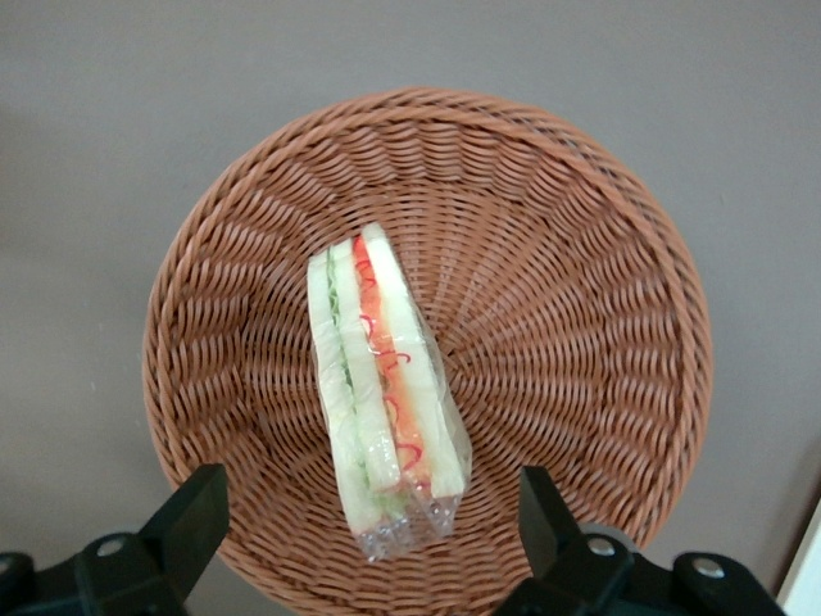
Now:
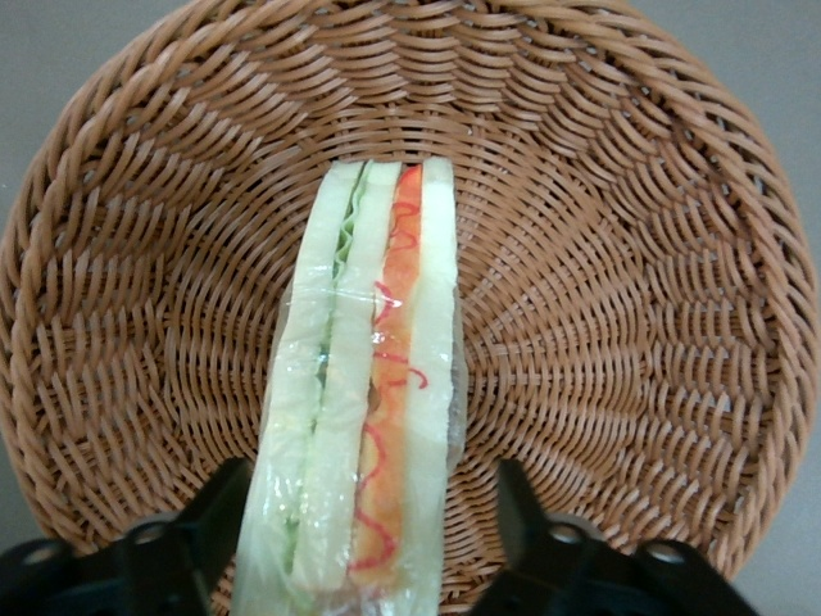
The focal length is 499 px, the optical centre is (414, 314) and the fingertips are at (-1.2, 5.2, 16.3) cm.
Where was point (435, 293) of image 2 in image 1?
[395, 305]
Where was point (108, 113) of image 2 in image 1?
[190, 252]
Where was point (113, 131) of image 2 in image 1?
[194, 262]
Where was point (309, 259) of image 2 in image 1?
[317, 321]
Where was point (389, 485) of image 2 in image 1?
[406, 420]
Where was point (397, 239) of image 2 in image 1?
[363, 285]
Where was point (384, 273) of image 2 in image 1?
[361, 308]
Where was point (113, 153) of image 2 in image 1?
[196, 275]
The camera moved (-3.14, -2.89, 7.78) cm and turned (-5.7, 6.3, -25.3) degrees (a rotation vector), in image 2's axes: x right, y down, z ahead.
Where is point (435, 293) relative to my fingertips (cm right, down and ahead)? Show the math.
In image 1: (395, 305)
Lens distortion: small
With the camera's turn undone = (395, 305) rotated by (5.7, -6.3, 25.3) degrees = (358, 237)
Disparity in x = 358 - 435 = -77 px
Pixels from centre = 358 - 414 = -56 px
Depth = (focal length * move right - pixels from centre * move ahead) / disparity = (499 * (-3.14) - (-56) * 7.78) / (-77) = (-1566.86 - (-435.68)) / (-77) = -1131.18 / (-77) = 14.7 cm
Right of the camera = (x - centre x) * depth / focal length = (435 - 414) * 14.7 / 499 = 0.6 cm
Down from the camera = (y - centre y) * depth / focal length = (293 - 314) * 14.7 / 499 = -0.6 cm
From the fingertips = (right, down, depth) - fingertips = (0.6, -0.6, 14.7) - (-1.2, 5.2, 16.3) = (1.8, -5.8, -1.6) cm
Would the fingertips close on that exact spot? no
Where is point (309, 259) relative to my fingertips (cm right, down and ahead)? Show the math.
In image 1: (317, 321)
Lens distortion: small
With the camera's turn undone = (317, 321) rotated by (5.7, -6.3, 25.3) degrees = (277, 216)
Disparity in y = 216 - 259 = -43 px
Pixels from centre = 216 - 314 = -98 px
Depth = (focal length * move down - pixels from centre * move ahead) / disparity = (499 * (-2.89) - (-98) * 7.78) / (-43) = (-1442.11 - (-762.44)) / (-43) = -679.67 / (-43) = 15.8 cm
Right of the camera = (x - centre x) * depth / focal length = (309 - 414) * 15.8 / 499 = -3.3 cm
Down from the camera = (y - centre y) * depth / focal length = (259 - 314) * 15.8 / 499 = -1.7 cm
From the fingertips = (right, down, depth) - fingertips = (-3.3, -1.7, 15.8) - (-1.2, 5.2, 16.3) = (-2.1, -6.9, -0.5) cm
Would the fingertips close on that exact spot? no
